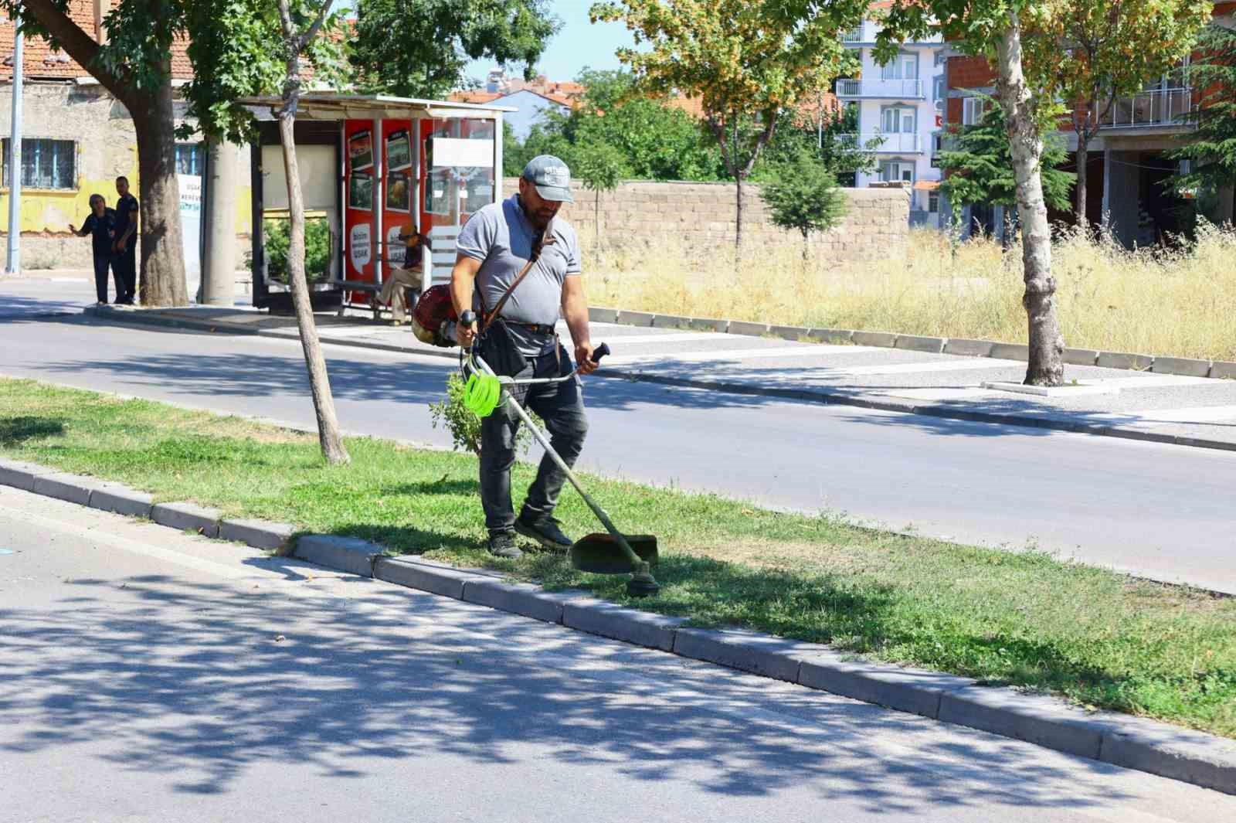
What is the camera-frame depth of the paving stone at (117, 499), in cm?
977.3
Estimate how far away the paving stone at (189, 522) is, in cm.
933.6
